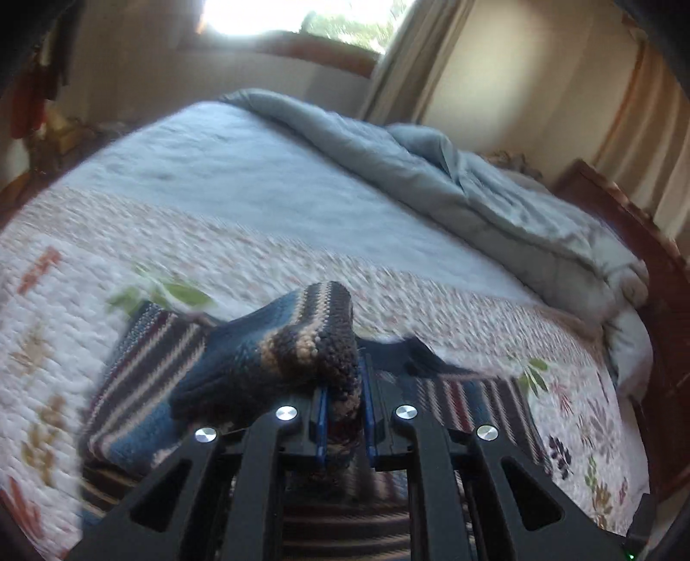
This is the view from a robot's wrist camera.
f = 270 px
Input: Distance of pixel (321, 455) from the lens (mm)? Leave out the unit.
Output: 60
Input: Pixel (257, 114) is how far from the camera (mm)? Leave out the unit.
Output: 838
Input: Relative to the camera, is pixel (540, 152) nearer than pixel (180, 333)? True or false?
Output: False.
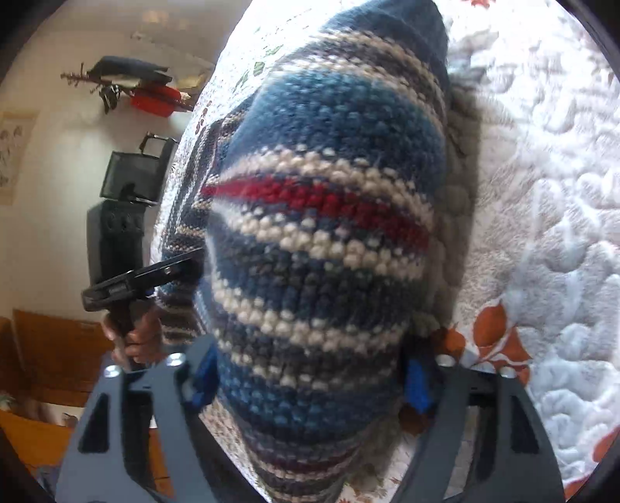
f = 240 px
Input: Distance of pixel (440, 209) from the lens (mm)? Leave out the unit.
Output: 103
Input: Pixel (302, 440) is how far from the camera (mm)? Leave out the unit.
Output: 65
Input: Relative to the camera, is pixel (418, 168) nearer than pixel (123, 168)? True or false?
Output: True.
